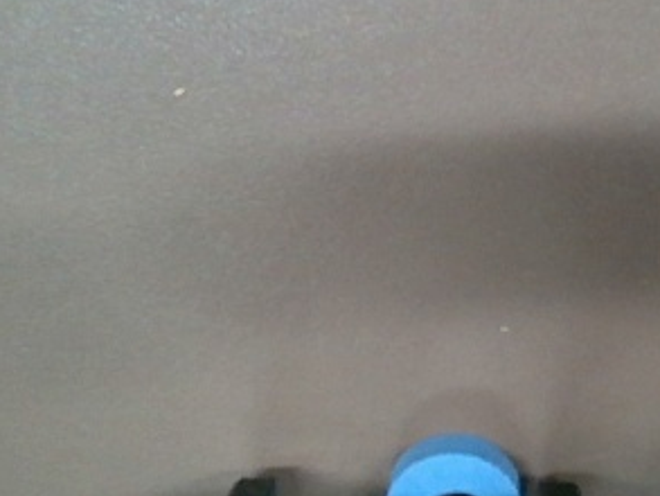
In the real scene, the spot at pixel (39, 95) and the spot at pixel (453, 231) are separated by 75 mm, point to point.
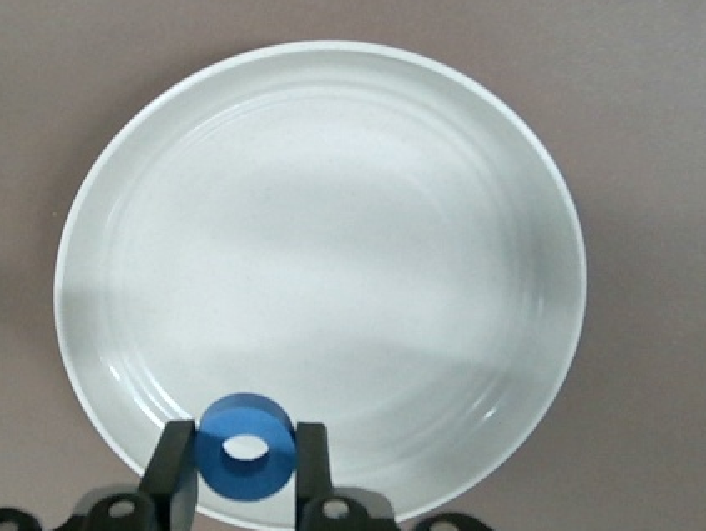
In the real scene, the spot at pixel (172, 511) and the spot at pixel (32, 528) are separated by 28 mm, point to point.
